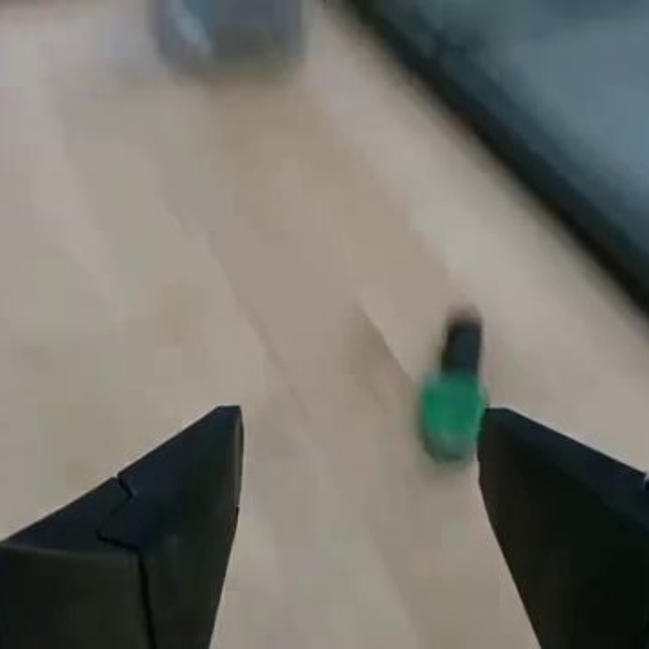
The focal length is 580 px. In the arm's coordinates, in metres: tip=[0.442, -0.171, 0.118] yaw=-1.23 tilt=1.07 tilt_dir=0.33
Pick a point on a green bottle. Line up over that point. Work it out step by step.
Green bottle: pixel (451, 393)
Where the gripper would land: (322, 595)
Error right in the picture ≈ 0.050 m
Error up in the picture ≈ 0.068 m
Picture right, in the arm's axes = (cos(yaw), sin(yaw)) = (cos(-1.23), sin(-1.23)) = (0.334, -0.942)
Picture up, in the arm's axes = (-sin(yaw), cos(yaw)) = (0.942, 0.334)
Move = error right * picture right + error up * picture up = 0.050 * (0.334, -0.942) + 0.068 * (0.942, 0.334) = (0.081, -0.024) m
Target = tip + move = (0.442, -0.171) + (0.081, -0.024) = (0.523, -0.195) m
Length of the move = sqrt(0.081^2 + (-0.024)^2) = 0.084 m
Lined up before moving (within 0.02 m)? 0.084 >= 0.02, so no
